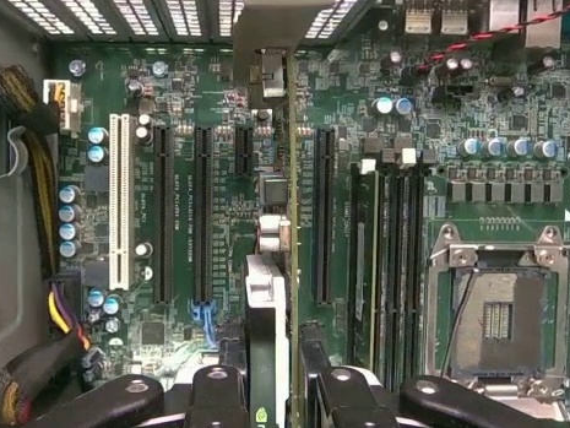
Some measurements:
Operator: Which of the spot at pixel [45, 187] and the bare processor socket at [494, 321] is the camera farther from?
Robot: The bare processor socket at [494, 321].
Operator: Which of the spot at pixel [555, 225] and the spot at pixel [71, 280] is the camera farther from?
Robot: The spot at pixel [555, 225].
Operator: Tell me the distance from the camera to the spot at pixel [459, 351].
Robot: 266 mm.
Operator: Need depth of the green motherboard at [425, 137] from the camera.
Robot: 256 mm.
Operator: I'd like the distance from the camera to the spot at pixel [190, 307].
Robot: 247 mm.
Operator: I want to know how far the spot at pixel [506, 252] is from the camera.
Robot: 265 mm.
Operator: Please report the distance between the lens and the spot at pixel [189, 237].
Robot: 245 mm.
Operator: How far is the bare processor socket at [494, 321] to the green motherboard at [425, 137]?
Robot: 104 mm.
